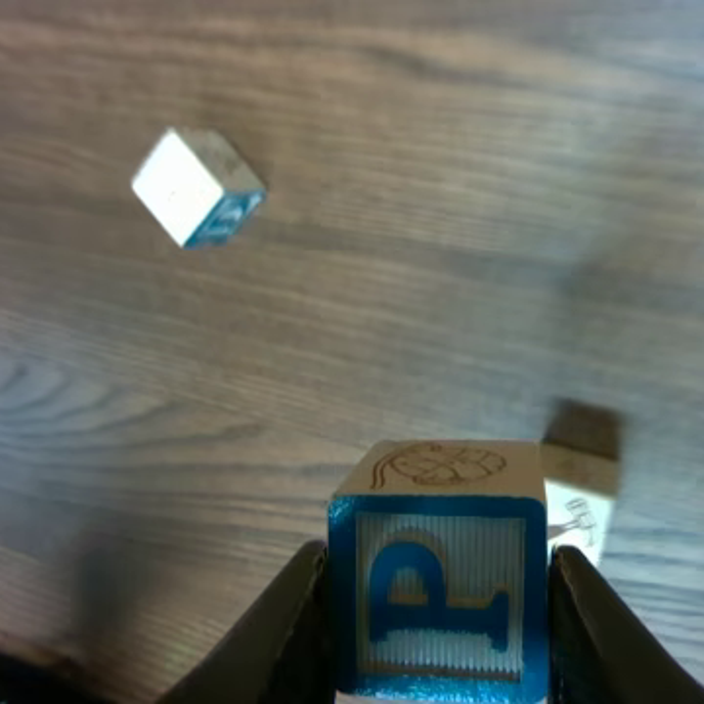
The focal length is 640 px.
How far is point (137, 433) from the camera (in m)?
0.31
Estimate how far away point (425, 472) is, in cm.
9.7
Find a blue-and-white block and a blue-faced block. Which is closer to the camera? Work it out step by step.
Blue-and-white block: at (200, 188), depth ≈ 22.7 cm
Blue-faced block: at (439, 499), depth ≈ 8.6 cm
Compare the depths: 8.6 < 22.7
Closer to the camera: blue-faced block
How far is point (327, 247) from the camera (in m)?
0.25
